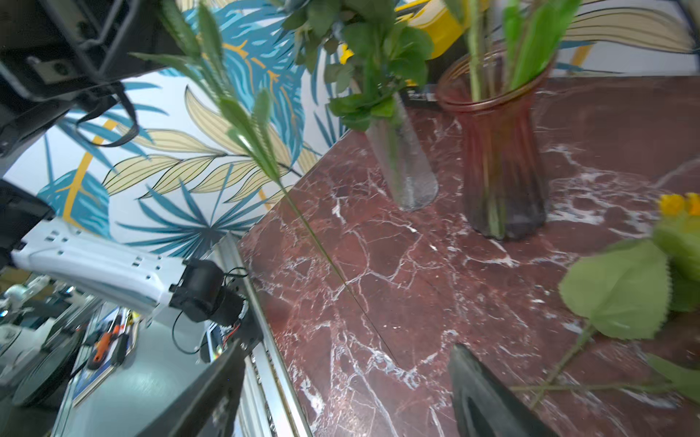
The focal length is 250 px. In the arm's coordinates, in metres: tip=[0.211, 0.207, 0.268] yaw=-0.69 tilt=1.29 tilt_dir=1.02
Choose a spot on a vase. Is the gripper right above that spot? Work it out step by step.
Vase: at (409, 176)
Spot straight below the gripper: (455, 436)
Offset right in the picture ≈ 0.032 m (as if seen from straight overhead; perspective puts the point's pixel left of the landing spot)
Offset up in the picture ≈ 0.309 m
Picture right, in the arm's axes = (cos(yaw), sin(yaw)) = (cos(-0.69), sin(-0.69)) = (0.771, -0.637)
Picture up, in the arm's axes = (-sin(yaw), cos(yaw)) = (0.637, 0.771)
Move = offset right · picture right + offset up · picture up = 0.032 · (0.771, -0.637) + 0.309 · (0.637, 0.771) = (0.222, 0.218) m
New position = tip + move = (0.211, 0.207) + (0.222, 0.218) = (0.433, 0.425) m
Length of the move = √(0.222² + 0.218²) = 0.311 m
Lined up (within 0.02 m)? 0.311 ≥ 0.02, so no
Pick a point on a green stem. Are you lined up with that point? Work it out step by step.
Green stem: at (589, 330)
Spot straight below the gripper: (455, 436)
Offset right in the picture ≈ 0.157 m
Offset up in the picture ≈ 0.072 m
Picture right, in the arm's axes = (cos(yaw), sin(yaw)) = (cos(-0.69), sin(-0.69)) = (0.771, -0.637)
Picture up, in the arm's axes = (-sin(yaw), cos(yaw)) = (0.637, 0.771)
Move = offset right · picture right + offset up · picture up = 0.157 · (0.771, -0.637) + 0.072 · (0.637, 0.771) = (0.167, -0.044) m
New position = tip + move = (0.211, 0.207) + (0.167, -0.044) = (0.378, 0.163) m
Length of the move = √(0.167² + (-0.044)²) = 0.173 m
Lined up (within 0.02 m)? 0.173 ≥ 0.02, so no
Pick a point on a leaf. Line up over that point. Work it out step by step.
Leaf: at (616, 286)
Spot straight below the gripper: (455, 436)
Offset right in the picture ≈ 0.182 m
Offset up in the picture ≈ 0.089 m
Picture right, in the arm's axes = (cos(yaw), sin(yaw)) = (cos(-0.69), sin(-0.69)) = (0.771, -0.637)
Picture up, in the arm's axes = (-sin(yaw), cos(yaw)) = (0.637, 0.771)
Move = offset right · picture right + offset up · picture up = 0.182 · (0.771, -0.637) + 0.089 · (0.637, 0.771) = (0.197, -0.047) m
New position = tip + move = (0.211, 0.207) + (0.197, -0.047) = (0.408, 0.160) m
Length of the move = √(0.197² + (-0.047)²) = 0.203 m
Already lined up (within 0.02 m)? 0.203 ≥ 0.02, so no
